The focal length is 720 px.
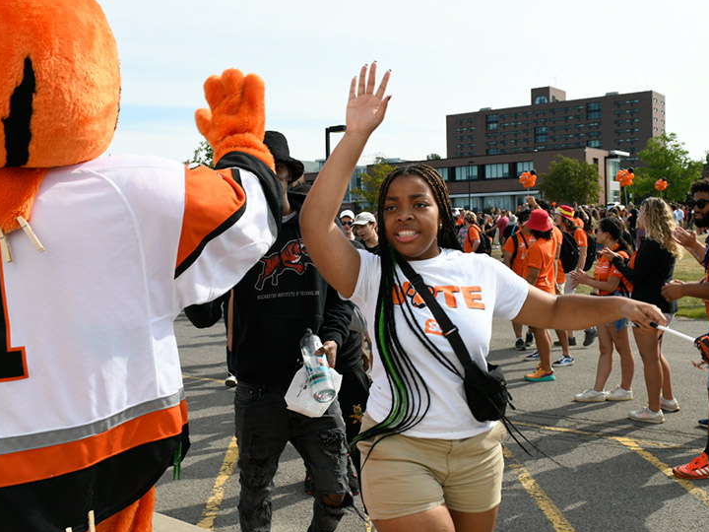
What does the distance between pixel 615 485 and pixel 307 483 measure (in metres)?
2.19

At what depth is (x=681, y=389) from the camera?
772 cm

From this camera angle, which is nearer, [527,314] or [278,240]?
[527,314]

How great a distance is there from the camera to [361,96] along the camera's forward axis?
2451mm

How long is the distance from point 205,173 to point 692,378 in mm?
7606

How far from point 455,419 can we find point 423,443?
144 millimetres

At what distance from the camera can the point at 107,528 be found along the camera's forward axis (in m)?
1.89

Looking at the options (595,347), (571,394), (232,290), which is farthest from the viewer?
(595,347)

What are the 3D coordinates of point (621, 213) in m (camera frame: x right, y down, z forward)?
(8.42, -1.66, 22.99)

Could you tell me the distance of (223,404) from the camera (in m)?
7.57

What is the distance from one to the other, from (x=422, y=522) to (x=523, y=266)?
22.7 feet

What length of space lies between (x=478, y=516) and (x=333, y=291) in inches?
58.2

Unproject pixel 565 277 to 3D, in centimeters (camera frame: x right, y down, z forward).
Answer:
(357, 19, 1232)

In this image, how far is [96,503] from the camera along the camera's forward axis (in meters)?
1.83

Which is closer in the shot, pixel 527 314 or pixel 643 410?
pixel 527 314

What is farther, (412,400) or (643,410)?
(643,410)

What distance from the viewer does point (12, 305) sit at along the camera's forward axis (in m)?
1.70

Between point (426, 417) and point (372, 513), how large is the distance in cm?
38

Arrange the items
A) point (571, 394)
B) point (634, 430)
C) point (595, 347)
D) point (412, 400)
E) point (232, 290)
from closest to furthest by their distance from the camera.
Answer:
point (412, 400), point (232, 290), point (634, 430), point (571, 394), point (595, 347)

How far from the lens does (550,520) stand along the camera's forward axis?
15.0ft

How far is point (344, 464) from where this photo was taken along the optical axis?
11.5 feet

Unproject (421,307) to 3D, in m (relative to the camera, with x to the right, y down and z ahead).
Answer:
(0.25, 0.15, 2.65)

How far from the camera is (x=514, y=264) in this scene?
9095 millimetres
